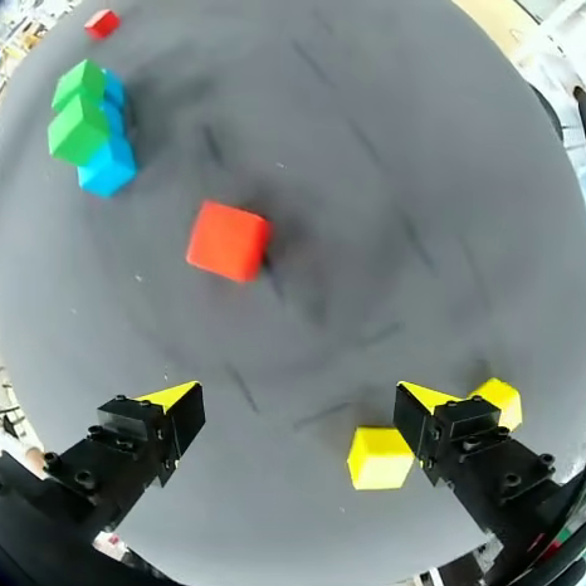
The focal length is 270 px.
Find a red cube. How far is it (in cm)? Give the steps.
Position in the image: (229, 235)
Edges: (218, 273), (238, 209)
Size in pixels = sqrt((238 - 218)^2 + (273 - 209)^2) = 67 px
Real size ≈ 3.0 cm
Distance from the camera = focal length * real size / size in pixels = 270 * 3.0 / 67 = 12.1 cm
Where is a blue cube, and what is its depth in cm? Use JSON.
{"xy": [112, 169], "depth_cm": 11.6}
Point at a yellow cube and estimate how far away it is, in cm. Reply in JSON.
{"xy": [380, 458], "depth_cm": 12.5}
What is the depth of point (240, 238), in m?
0.114
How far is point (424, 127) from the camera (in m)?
0.135
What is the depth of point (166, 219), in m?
0.141
